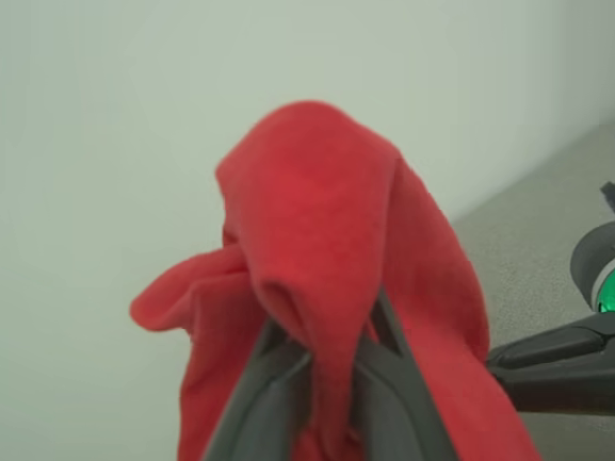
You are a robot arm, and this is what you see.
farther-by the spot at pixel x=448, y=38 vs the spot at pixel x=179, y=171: 246 millimetres.
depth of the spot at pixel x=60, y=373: 472 millimetres.
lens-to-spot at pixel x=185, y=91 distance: 513 millimetres.
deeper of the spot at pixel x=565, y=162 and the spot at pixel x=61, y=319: The spot at pixel x=565, y=162.
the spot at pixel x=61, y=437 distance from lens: 481 millimetres.
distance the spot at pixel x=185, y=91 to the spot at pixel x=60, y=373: 289 millimetres.
